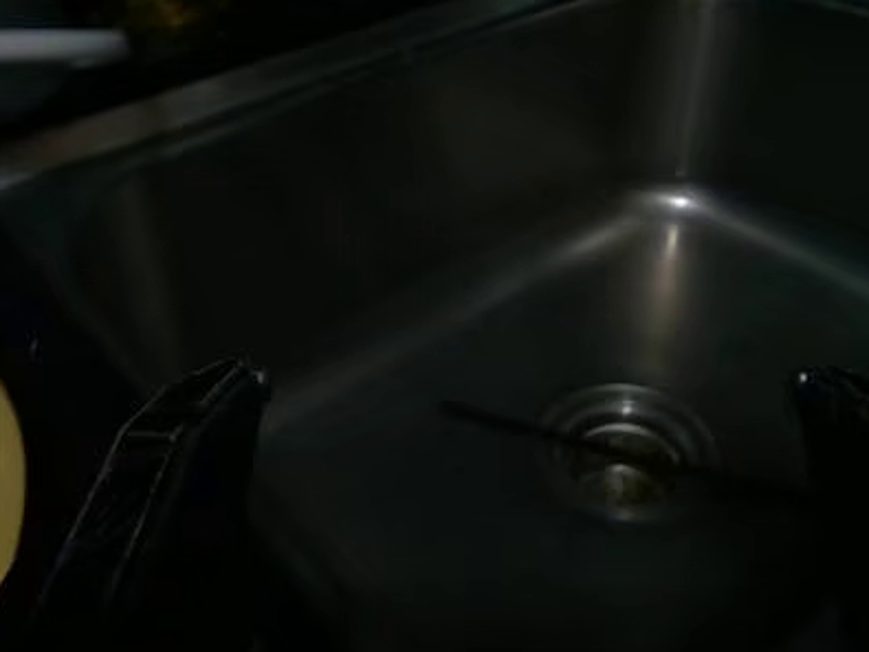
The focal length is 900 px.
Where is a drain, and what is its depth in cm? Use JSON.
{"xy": [643, 459], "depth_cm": 54.6}
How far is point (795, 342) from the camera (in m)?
0.609
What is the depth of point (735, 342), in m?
0.613
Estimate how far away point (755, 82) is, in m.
0.638
